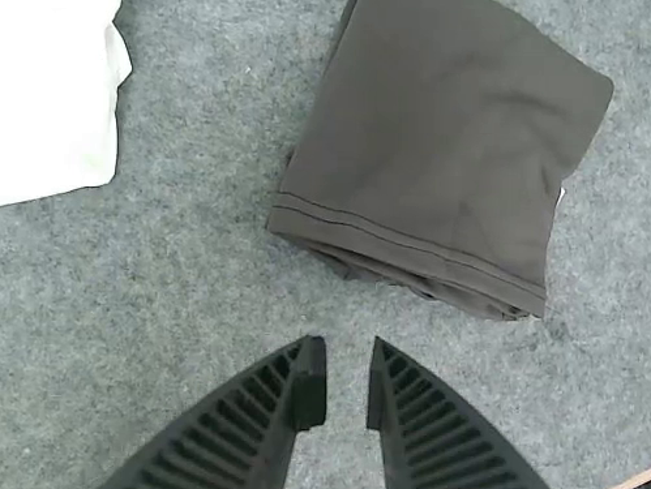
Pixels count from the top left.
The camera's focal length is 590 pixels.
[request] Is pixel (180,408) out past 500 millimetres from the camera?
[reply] No
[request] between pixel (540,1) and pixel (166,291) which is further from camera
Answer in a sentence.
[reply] Pixel (540,1) is more distant.
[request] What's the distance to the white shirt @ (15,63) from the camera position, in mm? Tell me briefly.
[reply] About 274 millimetres.
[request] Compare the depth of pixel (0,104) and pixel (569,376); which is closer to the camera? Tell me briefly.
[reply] Closer: pixel (0,104)
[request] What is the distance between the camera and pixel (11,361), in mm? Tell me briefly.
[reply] Estimated at 266 millimetres.
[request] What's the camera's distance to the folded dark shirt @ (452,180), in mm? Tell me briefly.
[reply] Depth: 304 millimetres.
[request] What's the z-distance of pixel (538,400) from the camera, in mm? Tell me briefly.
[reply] About 323 millimetres.
